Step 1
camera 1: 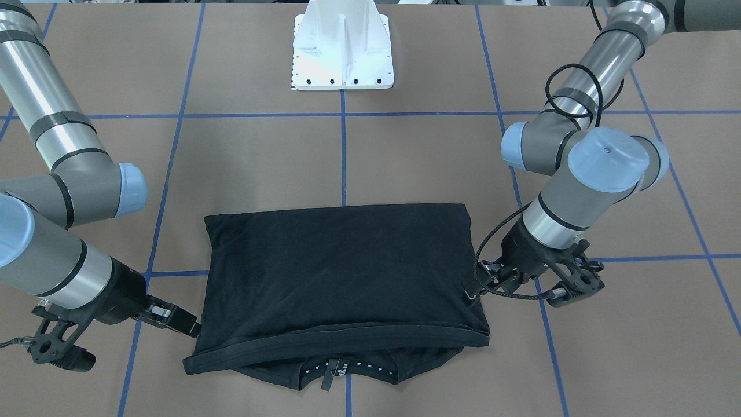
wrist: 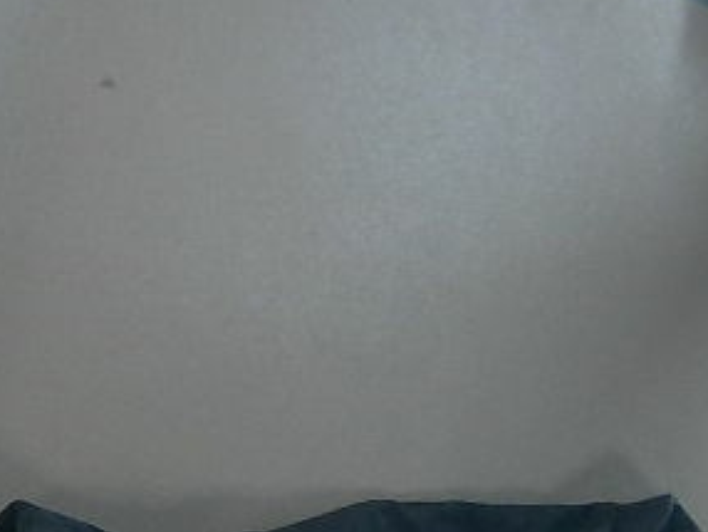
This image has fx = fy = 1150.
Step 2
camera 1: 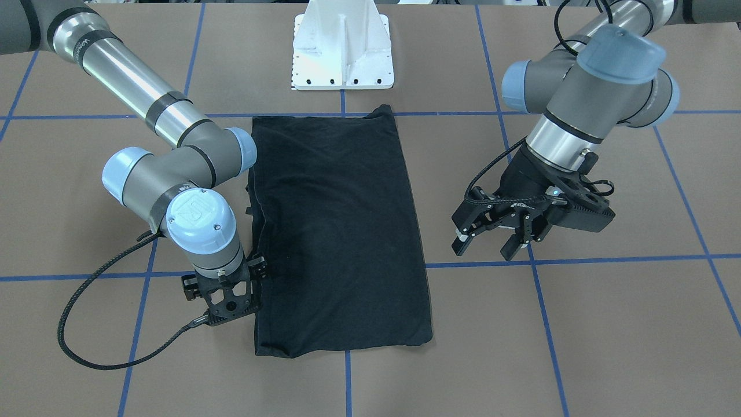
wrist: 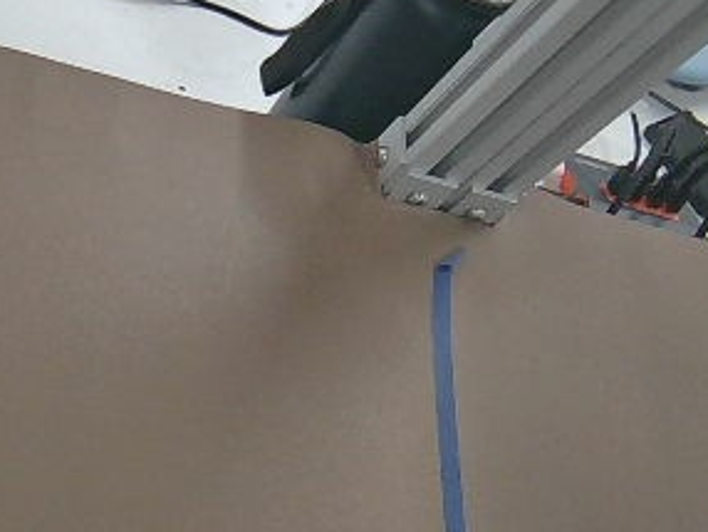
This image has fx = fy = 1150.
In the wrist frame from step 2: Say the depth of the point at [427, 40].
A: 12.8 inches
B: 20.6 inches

B

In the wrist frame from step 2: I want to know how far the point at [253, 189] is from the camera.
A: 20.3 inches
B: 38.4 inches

A

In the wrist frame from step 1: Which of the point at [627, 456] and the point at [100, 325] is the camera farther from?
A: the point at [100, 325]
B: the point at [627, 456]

B

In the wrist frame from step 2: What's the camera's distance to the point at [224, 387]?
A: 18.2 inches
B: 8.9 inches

A

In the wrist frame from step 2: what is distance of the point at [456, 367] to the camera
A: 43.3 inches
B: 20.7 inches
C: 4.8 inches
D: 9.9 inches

B

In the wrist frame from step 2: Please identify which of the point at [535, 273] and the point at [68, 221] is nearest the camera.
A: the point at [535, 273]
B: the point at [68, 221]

B

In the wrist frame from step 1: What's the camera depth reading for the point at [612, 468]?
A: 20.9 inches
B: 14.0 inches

B

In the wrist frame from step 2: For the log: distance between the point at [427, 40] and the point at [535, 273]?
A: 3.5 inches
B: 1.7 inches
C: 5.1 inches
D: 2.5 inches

C

